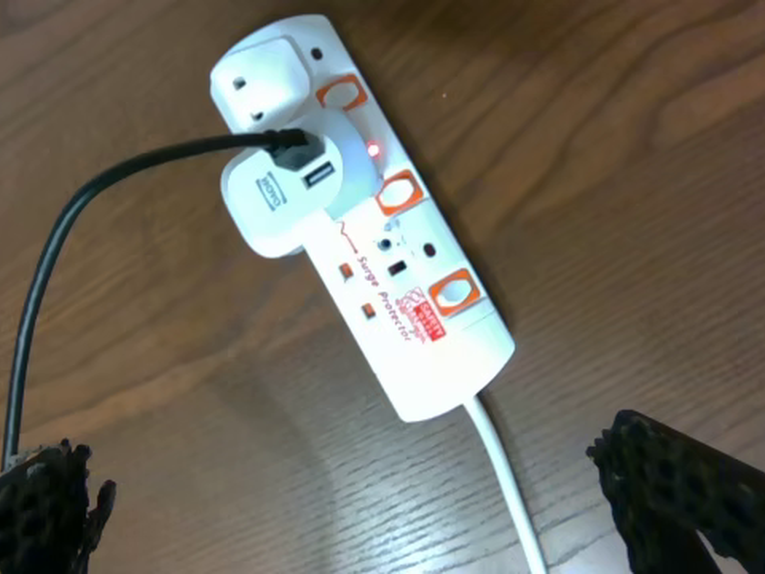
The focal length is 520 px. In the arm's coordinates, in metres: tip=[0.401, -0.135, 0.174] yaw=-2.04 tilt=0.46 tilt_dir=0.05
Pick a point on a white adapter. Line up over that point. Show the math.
White adapter: at (346, 206)
Spot straight below the gripper: (404, 348)
Gap right in the image ≈ -0.023 m
Gap up in the image ≈ 0.065 m
Image right, in the arm's axes = (cos(yaw), sin(yaw)) = (cos(-2.04), sin(-2.04)) = (-0.452, -0.892)
Image up, in the arm's axes = (-sin(yaw), cos(yaw)) = (0.892, -0.452)
Move = gap right × image right + gap up × image up = -0.023 × (-0.452, -0.892) + 0.065 × (0.892, -0.452) = (0.068, -0.009) m
Goal = tip + move = (0.401, -0.135) + (0.068, -0.009) = (0.469, -0.144) m
Length of the move = √(0.068² + (-0.009)²) = 0.069 m
Lined up already (within 0.02 m)? 0.069 ≥ 0.02, so no
